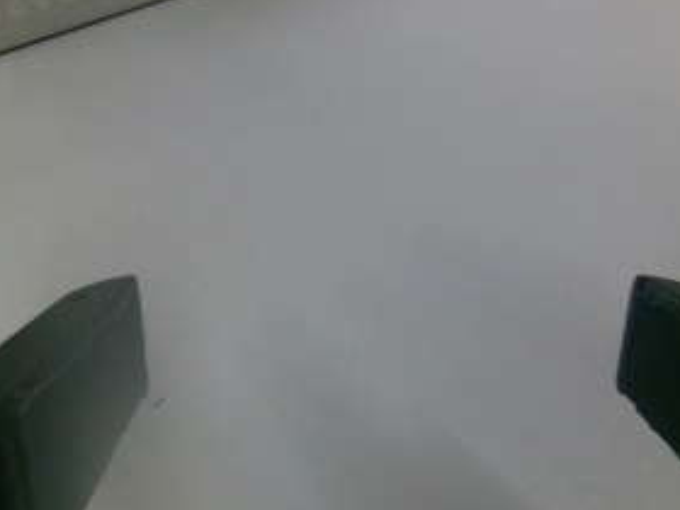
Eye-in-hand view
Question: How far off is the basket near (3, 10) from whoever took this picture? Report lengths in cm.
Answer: The camera is 29.5 cm from the basket near (3, 10).

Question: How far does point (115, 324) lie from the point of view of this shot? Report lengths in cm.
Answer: Approximately 7.9 cm.

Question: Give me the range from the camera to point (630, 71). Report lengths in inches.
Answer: Looks like 10.5 in.

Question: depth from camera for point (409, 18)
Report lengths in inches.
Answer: That's 12.5 in.

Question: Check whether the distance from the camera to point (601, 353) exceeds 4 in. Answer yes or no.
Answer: Yes.

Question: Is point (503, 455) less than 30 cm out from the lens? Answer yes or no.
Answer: Yes.

